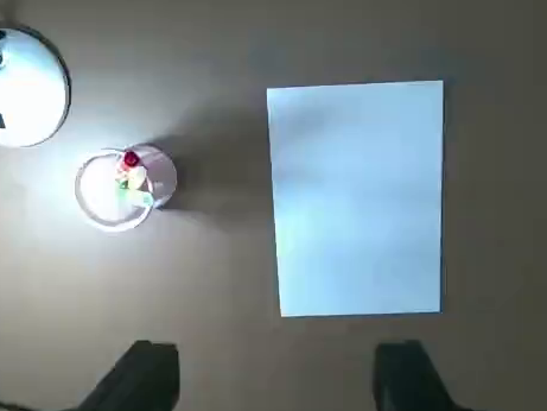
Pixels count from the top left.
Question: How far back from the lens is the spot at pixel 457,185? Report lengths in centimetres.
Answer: 55.7 centimetres

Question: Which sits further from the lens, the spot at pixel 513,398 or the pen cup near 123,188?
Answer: the spot at pixel 513,398

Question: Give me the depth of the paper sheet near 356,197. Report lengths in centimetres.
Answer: 57.2 centimetres

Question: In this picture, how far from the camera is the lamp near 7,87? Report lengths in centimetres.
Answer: 55.6 centimetres

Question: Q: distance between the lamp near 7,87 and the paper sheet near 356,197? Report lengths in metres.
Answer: 0.434 metres

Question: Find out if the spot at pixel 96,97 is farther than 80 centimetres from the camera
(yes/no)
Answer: no

